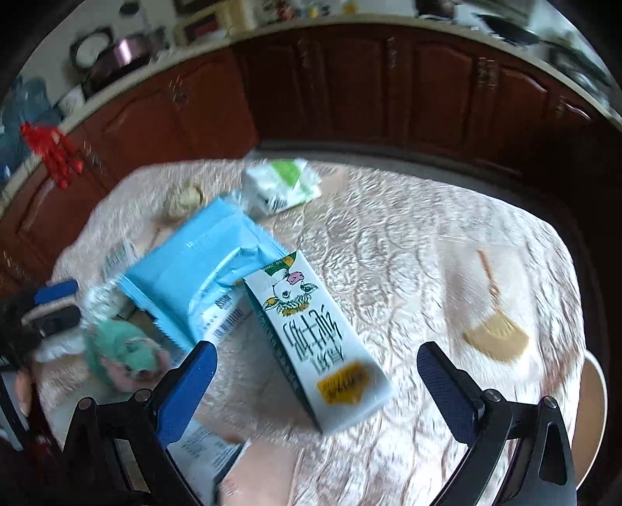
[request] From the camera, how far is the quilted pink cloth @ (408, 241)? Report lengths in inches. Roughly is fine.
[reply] 8
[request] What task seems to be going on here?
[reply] A gripper with open jaws seems to be approaching the items on the table, perhaps to pick up the carton in front of it.
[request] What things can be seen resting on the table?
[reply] There is a carton with a cow drawing, a light blue packet, a white and green packet, a teal and pinkish bundle, and a small tan brush-like item in clear plastic.
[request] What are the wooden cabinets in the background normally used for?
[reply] They are normally used for storing kitchen items such as dishes, pans and food.
